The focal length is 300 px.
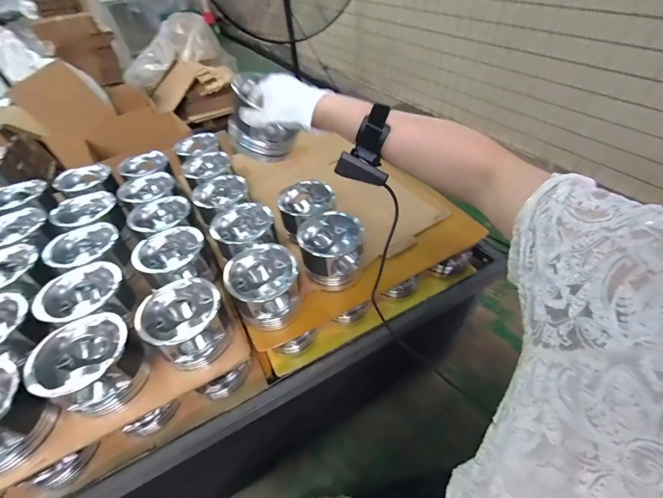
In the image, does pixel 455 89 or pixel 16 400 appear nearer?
pixel 16 400

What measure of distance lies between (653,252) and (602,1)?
0.178m

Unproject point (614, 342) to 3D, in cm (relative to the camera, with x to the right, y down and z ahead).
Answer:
(17.5, 5.8, 18.8)

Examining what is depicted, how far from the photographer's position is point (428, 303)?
0.615m

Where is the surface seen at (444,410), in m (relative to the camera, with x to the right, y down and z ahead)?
(0.405, 0.577, 1.088)

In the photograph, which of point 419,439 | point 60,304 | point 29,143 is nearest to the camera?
point 60,304

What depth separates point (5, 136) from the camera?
71.33 inches

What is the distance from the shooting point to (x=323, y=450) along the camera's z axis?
1.044m

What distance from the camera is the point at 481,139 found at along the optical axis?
35.1cm

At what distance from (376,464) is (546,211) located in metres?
1.101

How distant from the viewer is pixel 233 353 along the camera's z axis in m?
0.501

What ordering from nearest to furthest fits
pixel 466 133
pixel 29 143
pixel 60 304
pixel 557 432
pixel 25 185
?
pixel 557 432 < pixel 466 133 < pixel 60 304 < pixel 25 185 < pixel 29 143

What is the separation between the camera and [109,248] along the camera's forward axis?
21.48 inches

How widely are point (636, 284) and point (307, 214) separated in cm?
45.9

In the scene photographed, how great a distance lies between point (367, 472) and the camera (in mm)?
1026

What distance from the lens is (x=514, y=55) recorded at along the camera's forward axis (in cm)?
37.5

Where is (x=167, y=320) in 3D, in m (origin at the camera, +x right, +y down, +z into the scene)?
(-0.253, 0.111, 0.468)

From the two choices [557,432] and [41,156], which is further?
[41,156]

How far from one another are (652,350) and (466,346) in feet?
4.220

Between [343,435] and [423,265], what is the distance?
2.553 ft

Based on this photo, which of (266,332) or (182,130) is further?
(182,130)

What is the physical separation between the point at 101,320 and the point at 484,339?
1.389 meters

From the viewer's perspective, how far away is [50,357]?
420 mm
